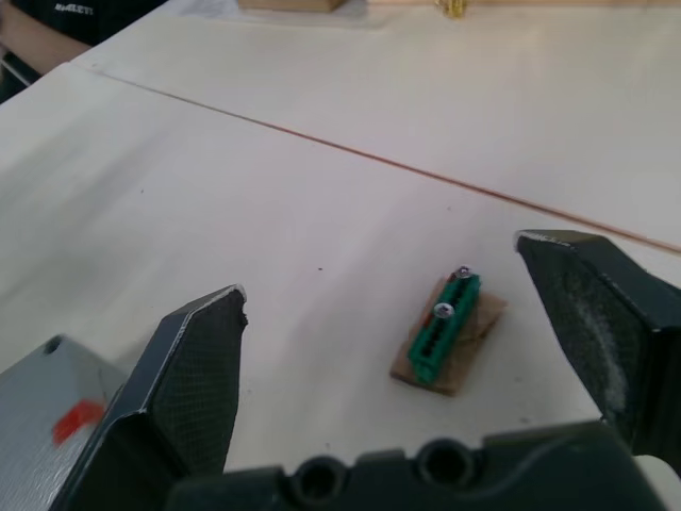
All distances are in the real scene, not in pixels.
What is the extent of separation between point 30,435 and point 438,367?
12.0 centimetres

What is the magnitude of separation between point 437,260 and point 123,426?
0.145 metres

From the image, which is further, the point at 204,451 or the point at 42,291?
the point at 42,291

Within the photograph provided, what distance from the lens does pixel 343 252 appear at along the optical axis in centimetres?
19.6

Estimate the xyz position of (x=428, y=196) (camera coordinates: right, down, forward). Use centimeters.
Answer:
(4.4, -2.8, 21.1)

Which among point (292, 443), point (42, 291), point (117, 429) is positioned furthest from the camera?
point (42, 291)

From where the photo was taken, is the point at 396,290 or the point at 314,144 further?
the point at 314,144

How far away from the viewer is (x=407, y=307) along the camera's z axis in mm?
169

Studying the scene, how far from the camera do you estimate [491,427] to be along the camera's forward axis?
13.0 cm

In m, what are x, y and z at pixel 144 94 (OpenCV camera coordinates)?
(-0.172, -0.137, 0.361)

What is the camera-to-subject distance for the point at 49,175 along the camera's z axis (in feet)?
0.979

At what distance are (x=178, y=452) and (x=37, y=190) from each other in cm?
30.1

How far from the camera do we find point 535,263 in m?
0.095

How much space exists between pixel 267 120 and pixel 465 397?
0.756ft

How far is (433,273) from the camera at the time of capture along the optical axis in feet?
0.586

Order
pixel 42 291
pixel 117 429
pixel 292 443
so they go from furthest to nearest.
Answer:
pixel 42 291 > pixel 292 443 > pixel 117 429

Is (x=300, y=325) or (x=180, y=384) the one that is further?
(x=300, y=325)

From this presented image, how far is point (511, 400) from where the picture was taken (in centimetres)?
13.5

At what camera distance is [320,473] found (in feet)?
0.187

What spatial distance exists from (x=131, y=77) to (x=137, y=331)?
1.034ft

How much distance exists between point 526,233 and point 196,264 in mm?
158

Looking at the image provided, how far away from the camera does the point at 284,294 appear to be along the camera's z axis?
18.2cm

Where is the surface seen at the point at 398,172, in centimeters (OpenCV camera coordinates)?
(3.1, -4.2, 22.7)
